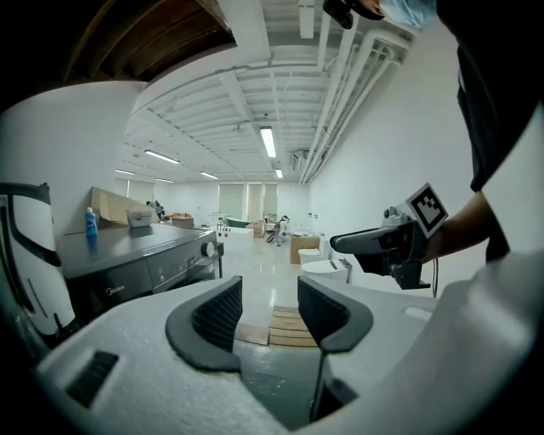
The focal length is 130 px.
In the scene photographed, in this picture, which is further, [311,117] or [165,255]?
[311,117]

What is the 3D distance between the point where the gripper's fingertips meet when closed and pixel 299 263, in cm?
306.2

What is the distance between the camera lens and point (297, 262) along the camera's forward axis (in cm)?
288.4

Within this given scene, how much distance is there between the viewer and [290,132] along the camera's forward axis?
2.514m

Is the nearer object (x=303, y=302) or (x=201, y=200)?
(x=303, y=302)

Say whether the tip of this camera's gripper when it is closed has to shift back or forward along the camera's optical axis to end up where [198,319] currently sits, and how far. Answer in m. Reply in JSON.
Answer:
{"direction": "back", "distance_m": 0.057}

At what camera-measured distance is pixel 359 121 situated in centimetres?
139.0

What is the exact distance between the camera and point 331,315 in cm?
6.9

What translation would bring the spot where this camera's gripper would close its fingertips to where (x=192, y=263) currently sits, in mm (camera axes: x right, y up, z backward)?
(-302, -133, -304)

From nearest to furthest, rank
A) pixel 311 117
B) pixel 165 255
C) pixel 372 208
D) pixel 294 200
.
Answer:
pixel 165 255, pixel 372 208, pixel 311 117, pixel 294 200

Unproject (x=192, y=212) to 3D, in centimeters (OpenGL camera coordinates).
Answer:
(-316.8, 3.0, -464.2)

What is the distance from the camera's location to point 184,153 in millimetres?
3388

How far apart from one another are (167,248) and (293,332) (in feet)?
4.074

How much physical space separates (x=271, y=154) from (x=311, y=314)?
319.3cm

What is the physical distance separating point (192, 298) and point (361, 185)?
1.947m

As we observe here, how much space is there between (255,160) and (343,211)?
10.990 ft

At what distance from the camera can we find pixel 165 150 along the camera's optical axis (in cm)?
300.6

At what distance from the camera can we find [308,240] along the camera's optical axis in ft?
9.394

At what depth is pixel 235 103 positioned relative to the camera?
1.443m

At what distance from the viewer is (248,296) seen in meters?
1.675

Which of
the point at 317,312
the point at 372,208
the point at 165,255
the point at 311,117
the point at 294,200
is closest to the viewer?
the point at 317,312

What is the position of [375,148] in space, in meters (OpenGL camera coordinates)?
(1.173, 0.746, -1.137)

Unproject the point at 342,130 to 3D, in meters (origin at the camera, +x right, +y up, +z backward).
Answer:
(1.176, 1.402, -1.783)

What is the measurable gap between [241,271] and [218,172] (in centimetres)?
383.7

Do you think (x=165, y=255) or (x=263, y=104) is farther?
(x=263, y=104)

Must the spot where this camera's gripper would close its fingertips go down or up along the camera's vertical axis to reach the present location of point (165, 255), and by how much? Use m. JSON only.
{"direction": "down", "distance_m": 0.069}

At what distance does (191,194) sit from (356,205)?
5.404 meters
